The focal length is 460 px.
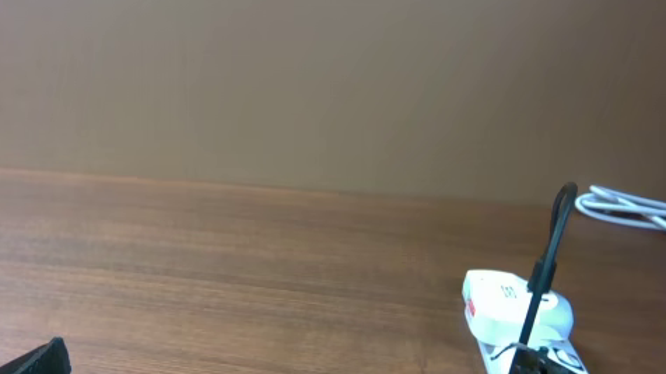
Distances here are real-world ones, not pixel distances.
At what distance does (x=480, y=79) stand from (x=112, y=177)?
1.698 ft

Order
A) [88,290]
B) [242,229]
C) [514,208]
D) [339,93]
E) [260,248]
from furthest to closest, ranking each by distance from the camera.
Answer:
[514,208], [339,93], [242,229], [260,248], [88,290]

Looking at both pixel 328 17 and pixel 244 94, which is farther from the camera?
pixel 244 94

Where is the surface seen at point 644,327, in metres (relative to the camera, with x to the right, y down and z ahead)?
(0.271, 0.123, 0.417)

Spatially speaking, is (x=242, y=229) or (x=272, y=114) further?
(x=272, y=114)

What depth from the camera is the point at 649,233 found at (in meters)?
0.583

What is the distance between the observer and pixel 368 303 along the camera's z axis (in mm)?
414

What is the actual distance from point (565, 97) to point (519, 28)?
105 mm

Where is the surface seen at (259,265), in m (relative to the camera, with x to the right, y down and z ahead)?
(-0.075, 0.080, 0.456)

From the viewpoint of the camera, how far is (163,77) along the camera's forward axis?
1.917 ft

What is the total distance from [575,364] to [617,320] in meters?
0.126

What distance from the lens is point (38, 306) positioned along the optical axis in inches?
14.61

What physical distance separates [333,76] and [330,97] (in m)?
0.027

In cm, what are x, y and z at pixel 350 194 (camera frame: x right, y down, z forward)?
(2.3, 1.0, 63.1)

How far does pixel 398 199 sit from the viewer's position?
0.626 m

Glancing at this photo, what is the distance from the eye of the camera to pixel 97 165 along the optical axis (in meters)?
0.638

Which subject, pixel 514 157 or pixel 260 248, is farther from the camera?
pixel 514 157

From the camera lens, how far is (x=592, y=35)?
553 mm

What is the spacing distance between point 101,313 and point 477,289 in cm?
31.3

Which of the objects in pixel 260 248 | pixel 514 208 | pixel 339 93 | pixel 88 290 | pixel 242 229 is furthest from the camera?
pixel 514 208

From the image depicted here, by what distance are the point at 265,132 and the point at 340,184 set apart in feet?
0.414

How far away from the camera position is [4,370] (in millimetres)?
71

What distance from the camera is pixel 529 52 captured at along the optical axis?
0.563m
